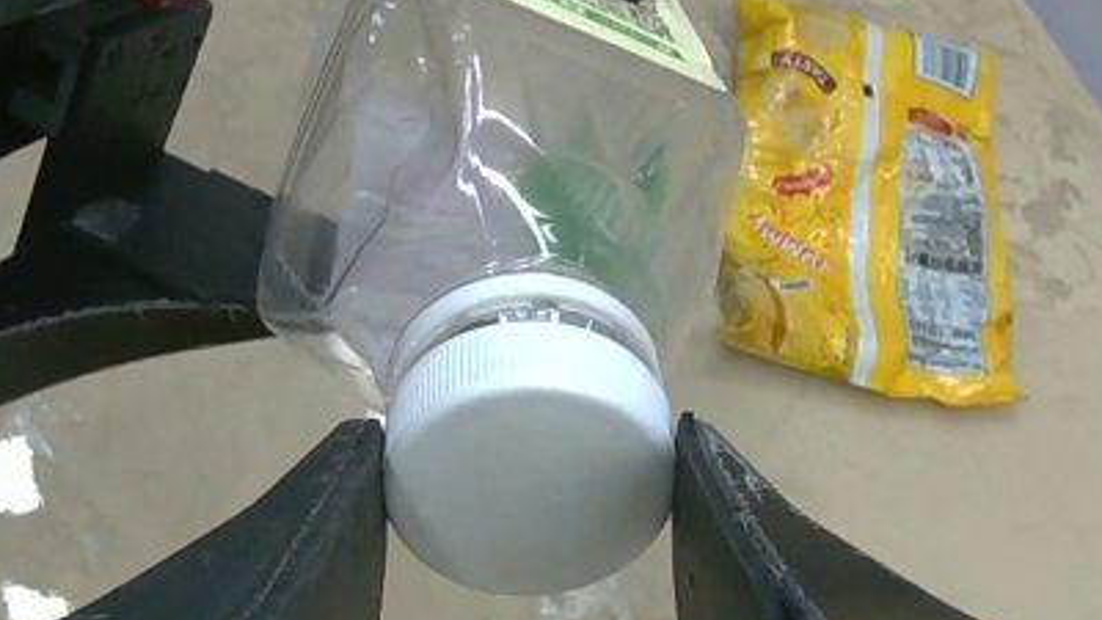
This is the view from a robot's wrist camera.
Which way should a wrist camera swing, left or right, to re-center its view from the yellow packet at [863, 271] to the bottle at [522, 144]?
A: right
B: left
B
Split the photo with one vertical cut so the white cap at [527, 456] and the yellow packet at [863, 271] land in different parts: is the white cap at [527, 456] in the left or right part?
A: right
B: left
B
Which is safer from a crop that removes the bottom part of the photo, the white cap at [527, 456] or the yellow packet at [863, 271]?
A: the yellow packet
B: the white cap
A
